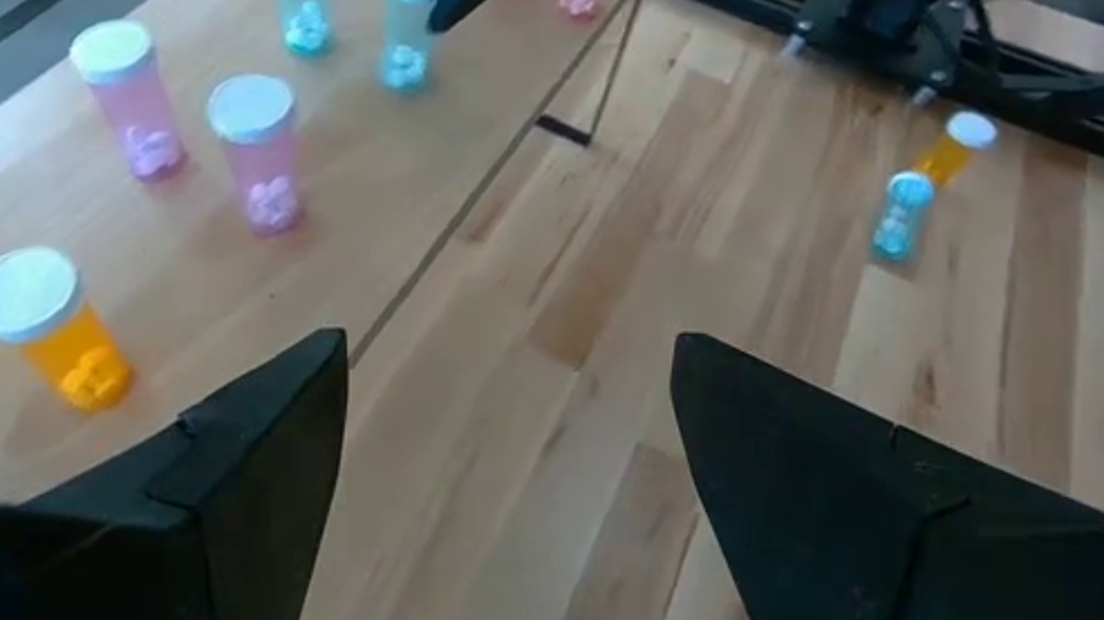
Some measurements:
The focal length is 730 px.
Prompt: Can you estimate how wide the pink bottle near 113,48 actually is?
Response: 0.024 metres

Prompt: I'm wondering how far the pink bottle near 113,48 is from the orange bottle near 34,314.
Response: 0.106 metres

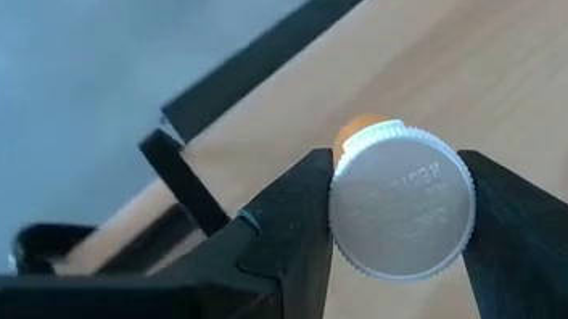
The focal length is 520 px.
Prompt: Can you estimate how wide the white cap actually is?
Response: 0.026 metres

